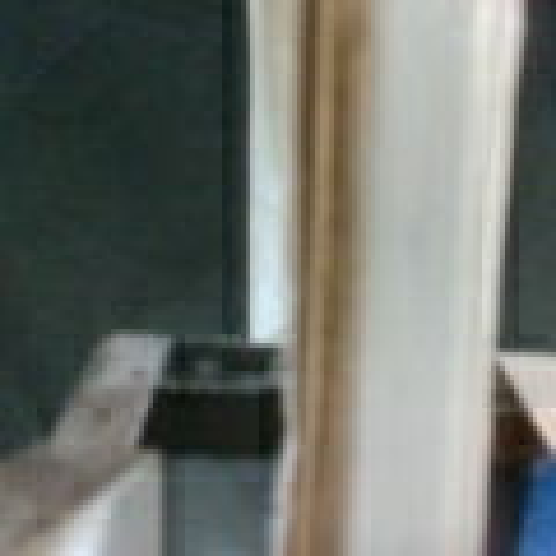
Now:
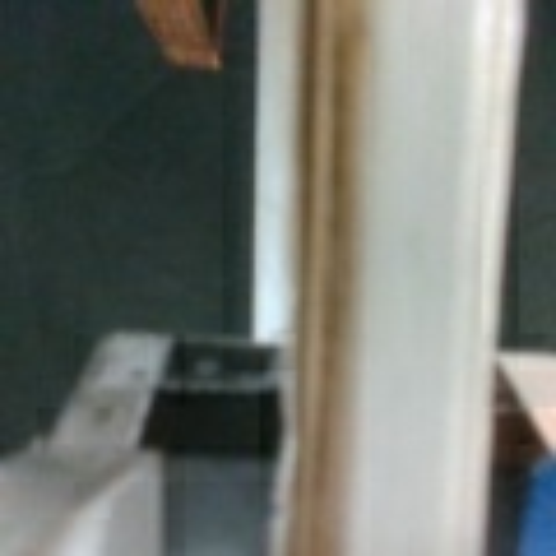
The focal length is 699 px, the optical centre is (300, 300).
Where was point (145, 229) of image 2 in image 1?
[70, 188]
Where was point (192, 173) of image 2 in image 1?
[117, 131]
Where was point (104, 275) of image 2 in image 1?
[28, 235]
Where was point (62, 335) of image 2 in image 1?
out of view
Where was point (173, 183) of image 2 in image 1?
[98, 140]
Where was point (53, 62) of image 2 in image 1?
out of view
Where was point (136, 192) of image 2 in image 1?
[61, 149]
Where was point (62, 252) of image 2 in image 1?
out of view
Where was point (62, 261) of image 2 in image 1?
out of view
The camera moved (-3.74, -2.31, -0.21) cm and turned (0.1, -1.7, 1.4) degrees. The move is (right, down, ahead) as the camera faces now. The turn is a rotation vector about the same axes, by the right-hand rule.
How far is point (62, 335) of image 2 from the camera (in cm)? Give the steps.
Same point in image 1: out of view, so can't triangulate
Depth by eye ~ 54.5 cm
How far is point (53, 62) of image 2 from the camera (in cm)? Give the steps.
Same point in image 1: out of view, so can't triangulate
Depth by eye ~ 48.9 cm
